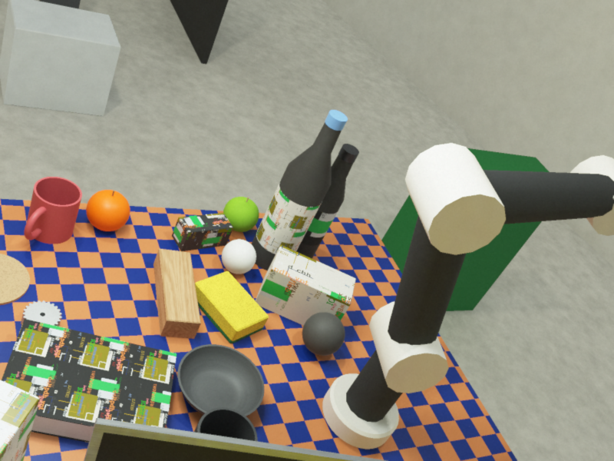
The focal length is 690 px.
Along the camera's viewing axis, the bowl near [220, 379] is 37.6in out.
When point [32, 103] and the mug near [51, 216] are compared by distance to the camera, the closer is the mug near [51, 216].
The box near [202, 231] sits 44.1in from the camera.
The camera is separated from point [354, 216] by 114.1in.
